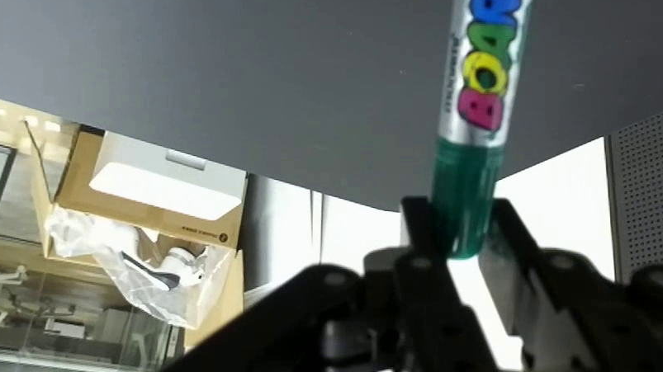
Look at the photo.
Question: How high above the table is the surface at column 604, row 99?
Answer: Relative to the table, the height of the surface at column 604, row 99 is 0.0 cm.

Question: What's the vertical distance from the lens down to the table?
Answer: The lens's height over the table is 26.9 cm.

